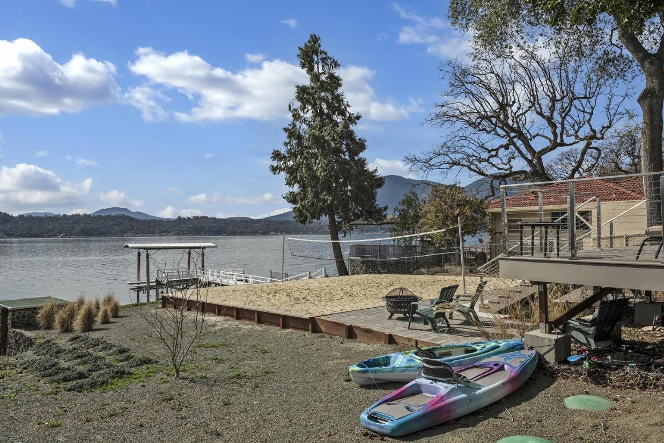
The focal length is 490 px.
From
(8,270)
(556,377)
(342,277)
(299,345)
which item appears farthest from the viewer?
(8,270)

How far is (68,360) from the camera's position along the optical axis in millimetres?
10373

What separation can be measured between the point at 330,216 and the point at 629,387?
79.8ft

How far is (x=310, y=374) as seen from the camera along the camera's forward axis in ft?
25.9

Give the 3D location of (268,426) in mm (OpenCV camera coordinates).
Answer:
(-738, 2377, 5712)

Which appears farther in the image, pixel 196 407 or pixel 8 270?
pixel 8 270

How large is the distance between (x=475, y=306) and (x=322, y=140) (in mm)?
19970

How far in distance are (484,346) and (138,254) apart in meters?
26.4

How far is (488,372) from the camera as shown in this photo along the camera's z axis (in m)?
6.58

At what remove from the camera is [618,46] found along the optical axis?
71.7 ft

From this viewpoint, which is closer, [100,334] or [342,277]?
[100,334]

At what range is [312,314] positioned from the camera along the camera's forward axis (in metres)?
12.5

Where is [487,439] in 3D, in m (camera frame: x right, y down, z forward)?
(1.60, 2.23, 5.07)

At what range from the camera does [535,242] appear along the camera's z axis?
8.59 metres

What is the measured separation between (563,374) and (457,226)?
18040 millimetres

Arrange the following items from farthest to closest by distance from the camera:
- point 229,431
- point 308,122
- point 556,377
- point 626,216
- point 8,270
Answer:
point 8,270, point 308,122, point 626,216, point 556,377, point 229,431

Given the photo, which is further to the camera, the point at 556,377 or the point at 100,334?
the point at 100,334

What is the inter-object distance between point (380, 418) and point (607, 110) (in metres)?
27.0

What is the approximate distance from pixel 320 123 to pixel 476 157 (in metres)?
9.41

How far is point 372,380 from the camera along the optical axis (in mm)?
6969

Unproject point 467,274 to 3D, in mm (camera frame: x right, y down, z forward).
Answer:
(6421, 2506, 23342)

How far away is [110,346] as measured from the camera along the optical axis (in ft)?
36.9

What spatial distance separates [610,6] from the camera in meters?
12.2
